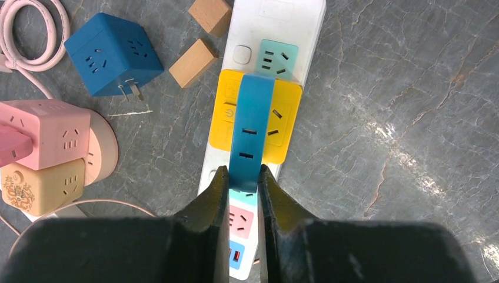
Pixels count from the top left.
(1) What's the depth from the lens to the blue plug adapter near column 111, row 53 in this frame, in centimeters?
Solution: 23.8 cm.
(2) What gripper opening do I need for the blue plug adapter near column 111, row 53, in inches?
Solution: 3.1 in.
